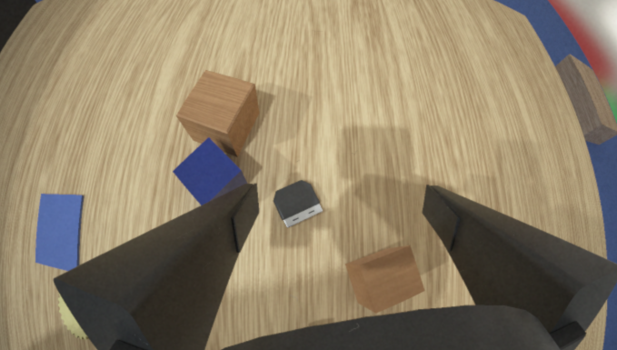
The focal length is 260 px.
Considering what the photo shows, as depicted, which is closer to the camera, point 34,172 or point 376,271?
point 376,271

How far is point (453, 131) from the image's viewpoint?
23.9 centimetres

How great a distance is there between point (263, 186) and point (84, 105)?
236 millimetres

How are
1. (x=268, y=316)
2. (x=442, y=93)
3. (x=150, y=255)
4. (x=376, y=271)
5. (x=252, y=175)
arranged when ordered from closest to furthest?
1. (x=150, y=255)
2. (x=376, y=271)
3. (x=268, y=316)
4. (x=252, y=175)
5. (x=442, y=93)

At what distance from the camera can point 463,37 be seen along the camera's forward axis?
0.967 feet

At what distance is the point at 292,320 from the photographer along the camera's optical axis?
0.176 m

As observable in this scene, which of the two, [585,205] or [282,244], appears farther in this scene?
[585,205]

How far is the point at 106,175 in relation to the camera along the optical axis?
196mm

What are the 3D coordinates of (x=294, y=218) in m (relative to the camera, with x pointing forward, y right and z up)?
(0.195, -0.010, -0.032)

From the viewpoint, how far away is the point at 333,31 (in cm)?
26.7

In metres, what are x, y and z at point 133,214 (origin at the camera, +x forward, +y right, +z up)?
(0.189, -0.150, -0.034)

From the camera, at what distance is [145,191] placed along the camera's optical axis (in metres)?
0.196

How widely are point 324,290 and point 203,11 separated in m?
0.334

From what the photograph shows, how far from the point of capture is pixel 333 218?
0.203 meters

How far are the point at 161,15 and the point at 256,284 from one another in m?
0.335

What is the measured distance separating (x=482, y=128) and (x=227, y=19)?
0.318m

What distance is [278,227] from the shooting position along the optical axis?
19.7cm
